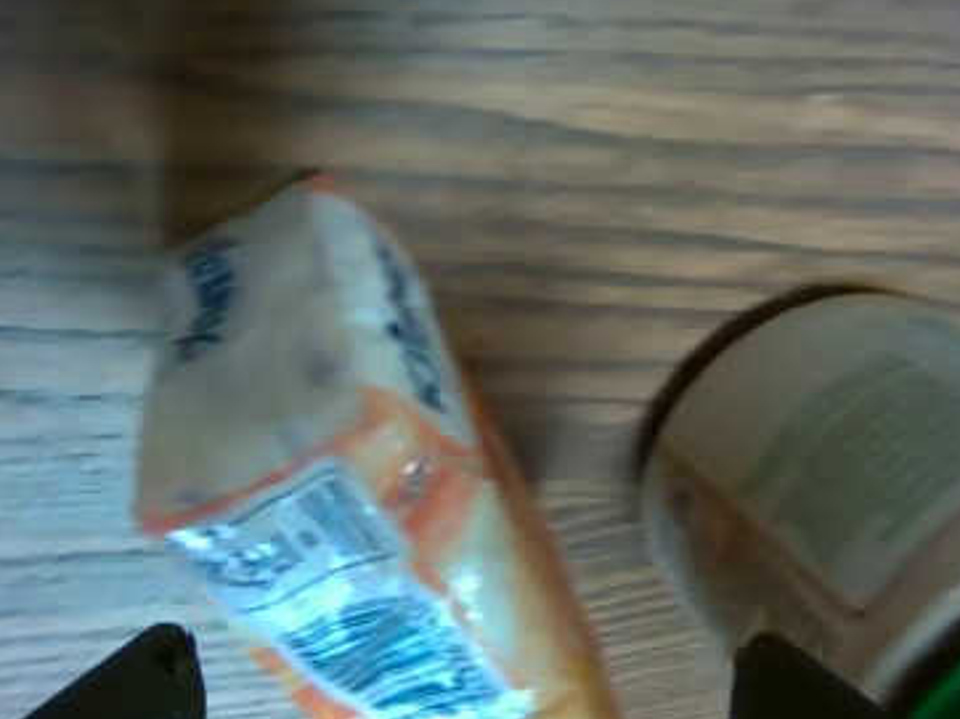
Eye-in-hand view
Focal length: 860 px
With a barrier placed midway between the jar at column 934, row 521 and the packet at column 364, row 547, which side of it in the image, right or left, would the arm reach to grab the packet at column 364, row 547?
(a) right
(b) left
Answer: b
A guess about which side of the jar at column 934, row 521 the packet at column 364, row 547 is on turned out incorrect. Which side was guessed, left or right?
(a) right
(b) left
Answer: a
